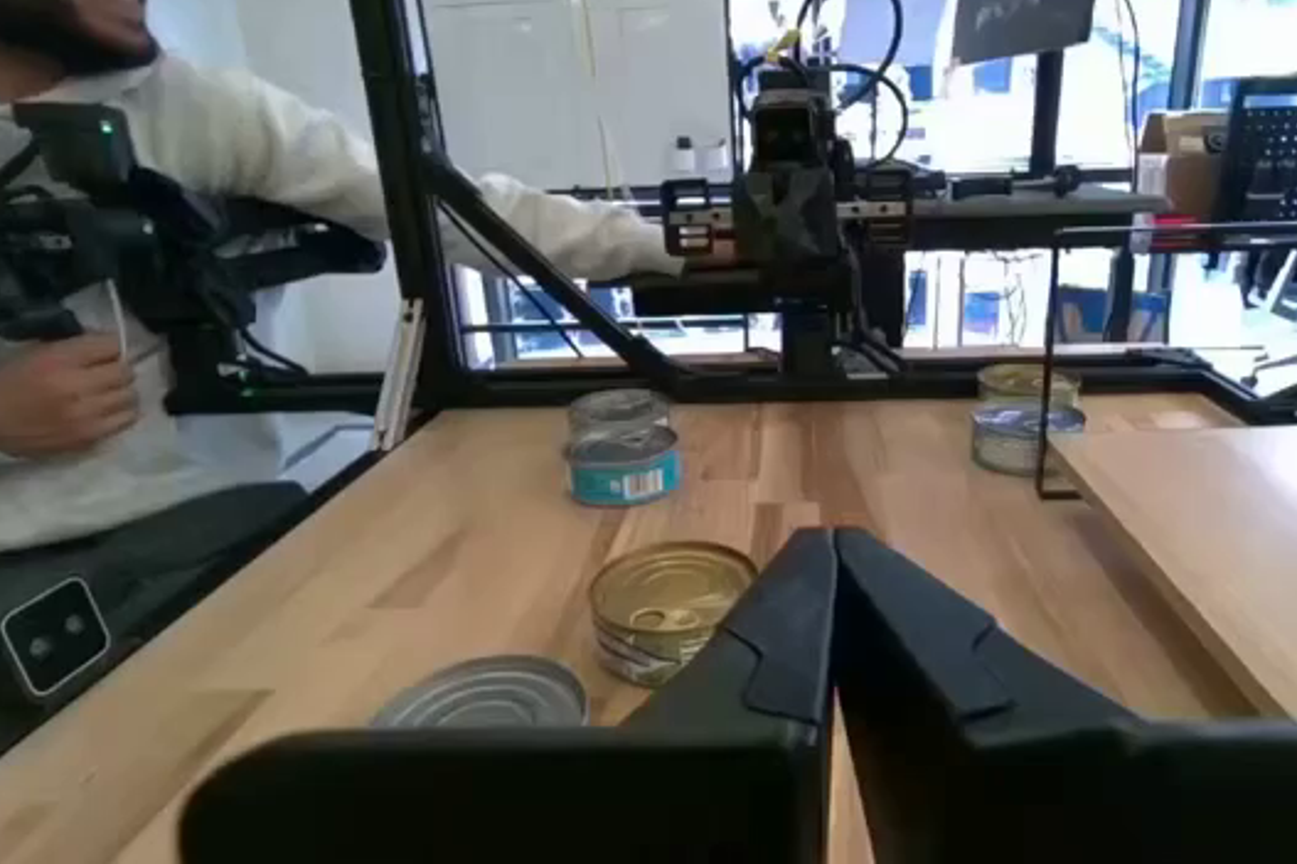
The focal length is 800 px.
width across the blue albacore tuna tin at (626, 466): 54 millimeters
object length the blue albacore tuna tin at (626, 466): 76 millimeters
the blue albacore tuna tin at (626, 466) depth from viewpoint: 552 millimeters
